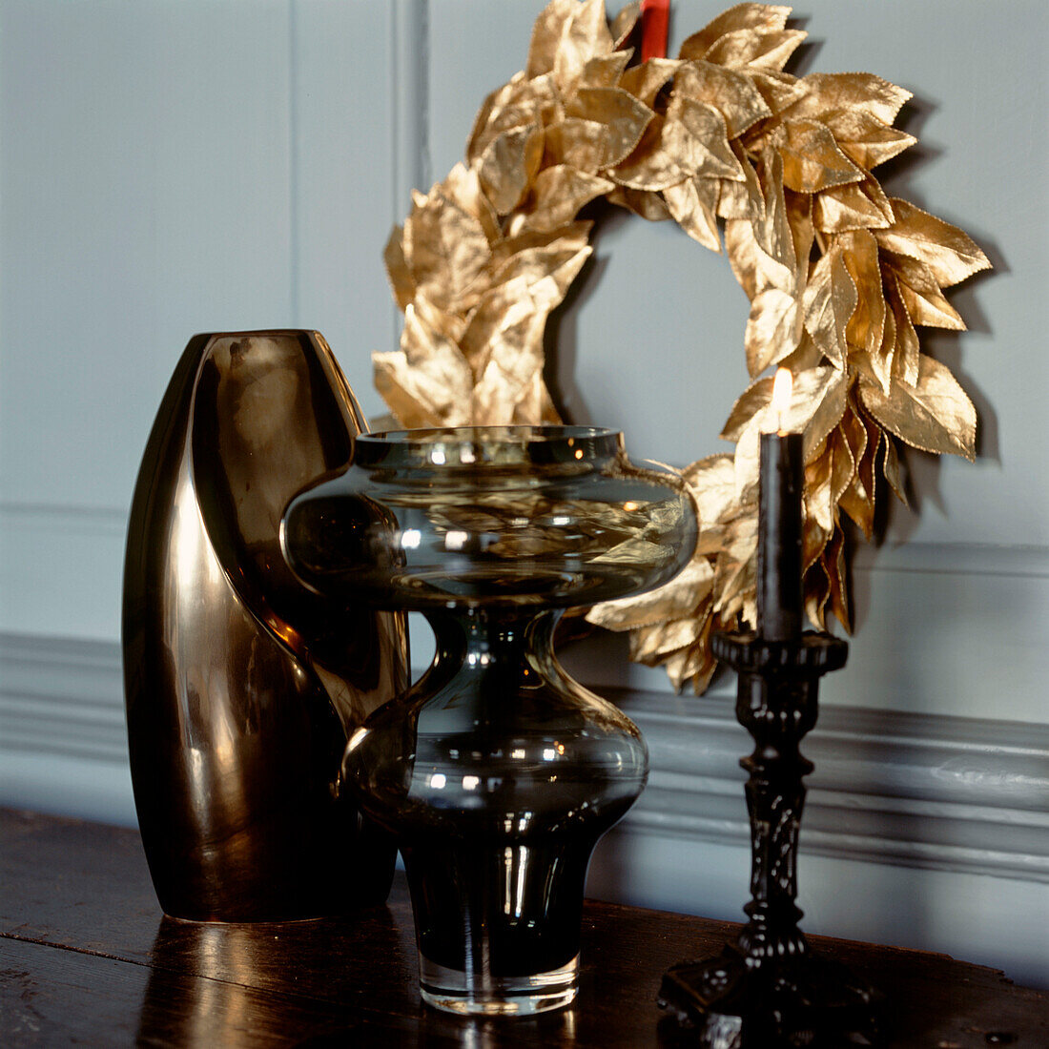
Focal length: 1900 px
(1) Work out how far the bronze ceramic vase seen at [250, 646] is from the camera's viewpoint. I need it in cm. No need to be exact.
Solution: Somewhere near 103 centimetres.
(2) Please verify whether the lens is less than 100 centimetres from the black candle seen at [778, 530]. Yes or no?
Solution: yes
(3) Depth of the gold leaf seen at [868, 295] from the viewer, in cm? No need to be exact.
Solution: Roughly 105 centimetres.
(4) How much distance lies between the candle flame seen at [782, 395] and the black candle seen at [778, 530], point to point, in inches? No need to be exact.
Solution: Close to 3 inches.
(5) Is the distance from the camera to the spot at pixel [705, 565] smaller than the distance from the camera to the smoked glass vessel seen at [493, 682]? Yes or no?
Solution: no
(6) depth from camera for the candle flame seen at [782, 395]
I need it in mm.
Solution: Somewhere near 891 millimetres.
